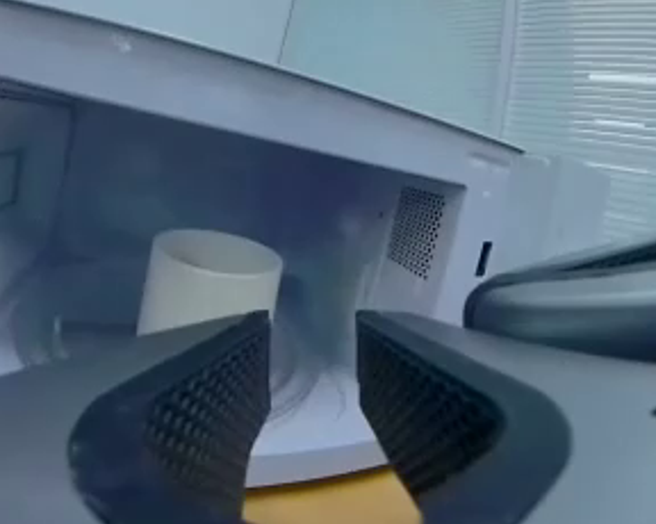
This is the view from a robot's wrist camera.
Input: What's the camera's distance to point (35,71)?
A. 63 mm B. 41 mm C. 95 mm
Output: C. 95 mm
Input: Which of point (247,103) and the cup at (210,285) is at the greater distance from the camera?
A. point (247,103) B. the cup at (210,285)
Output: B. the cup at (210,285)
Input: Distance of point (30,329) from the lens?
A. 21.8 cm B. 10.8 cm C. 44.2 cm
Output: A. 21.8 cm
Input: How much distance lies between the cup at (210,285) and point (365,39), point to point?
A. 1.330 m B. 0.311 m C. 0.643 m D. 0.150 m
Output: A. 1.330 m
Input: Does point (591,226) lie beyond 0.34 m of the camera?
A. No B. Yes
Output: A. No
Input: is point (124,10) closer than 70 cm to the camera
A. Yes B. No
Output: B. No
